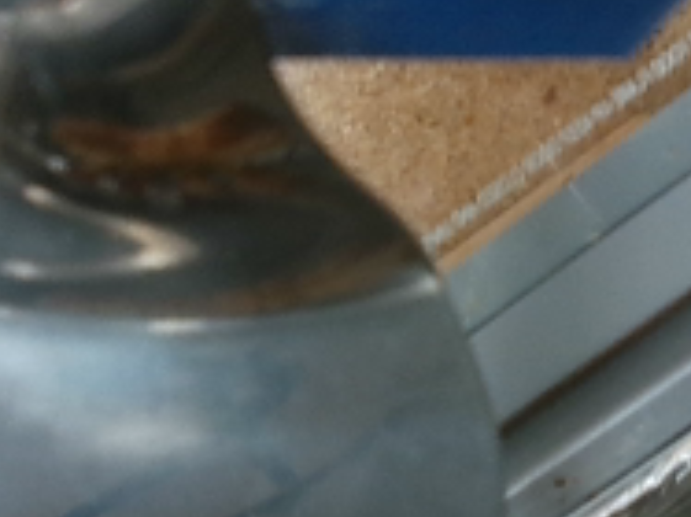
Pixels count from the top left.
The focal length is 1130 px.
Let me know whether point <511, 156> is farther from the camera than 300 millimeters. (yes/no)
no
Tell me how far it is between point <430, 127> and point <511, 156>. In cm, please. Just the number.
1.7
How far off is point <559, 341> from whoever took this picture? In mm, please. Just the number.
162
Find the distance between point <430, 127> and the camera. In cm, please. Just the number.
22.4
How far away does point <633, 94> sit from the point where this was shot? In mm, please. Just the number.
222
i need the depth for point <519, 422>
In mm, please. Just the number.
163
